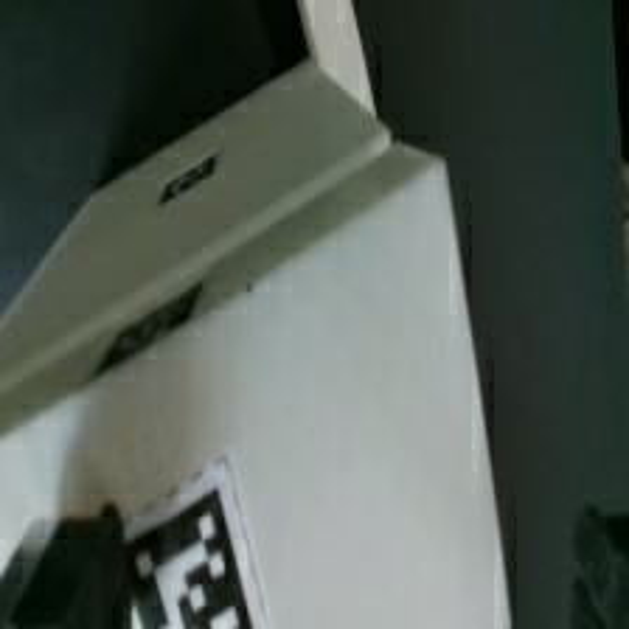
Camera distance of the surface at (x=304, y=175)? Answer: 11.1 centimeters.
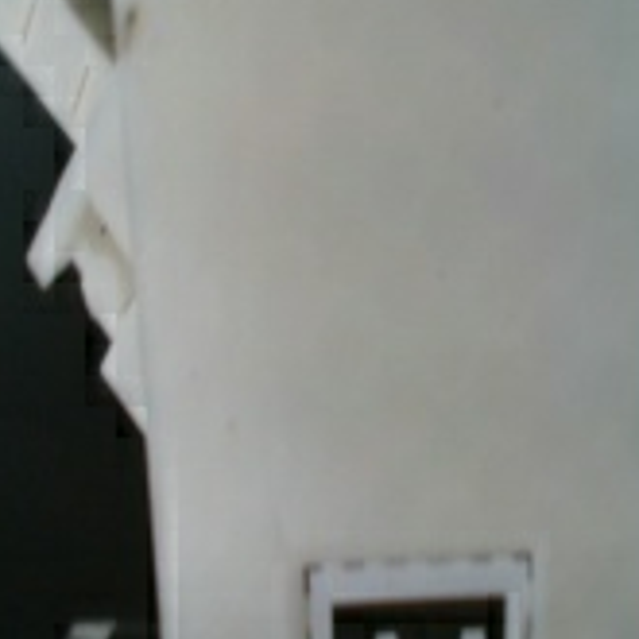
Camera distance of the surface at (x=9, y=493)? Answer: 27.6 centimeters.
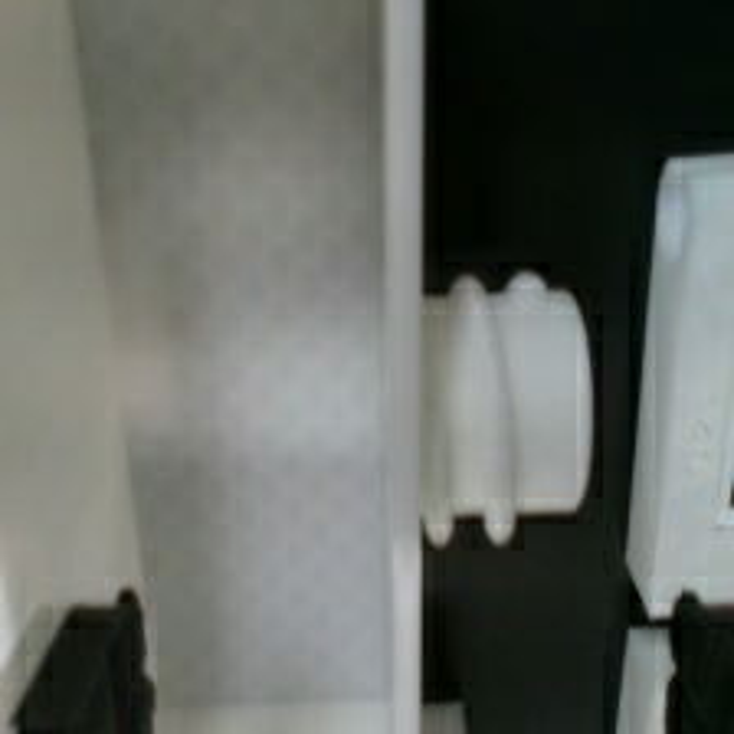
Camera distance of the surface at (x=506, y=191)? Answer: 10.6 centimeters.
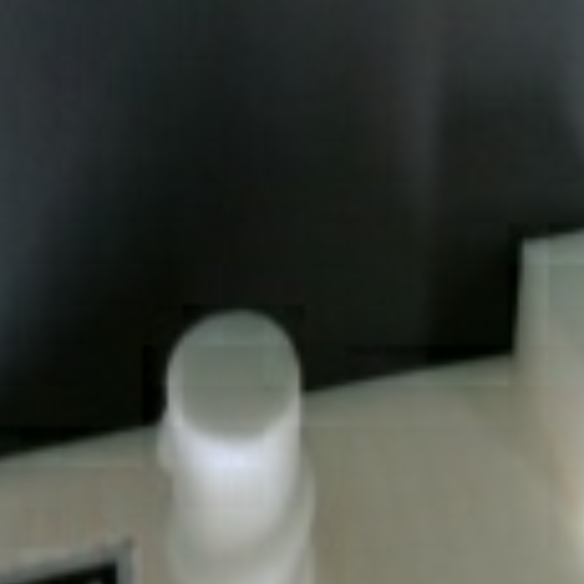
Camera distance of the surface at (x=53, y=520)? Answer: 14.0 centimeters.
